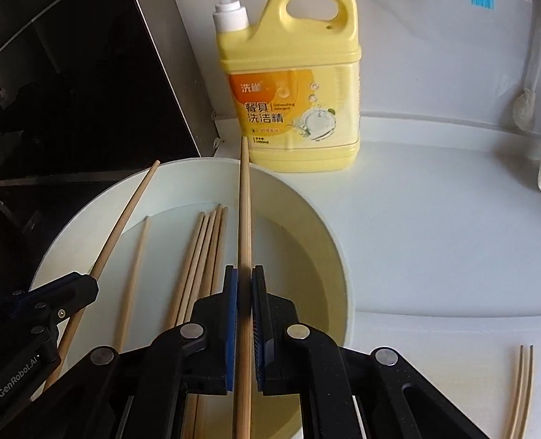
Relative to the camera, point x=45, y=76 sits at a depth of 26.7 cm.
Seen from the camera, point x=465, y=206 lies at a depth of 27.7 cm.
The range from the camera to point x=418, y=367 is 18.3 cm.
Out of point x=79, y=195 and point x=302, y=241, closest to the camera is point x=302, y=241.
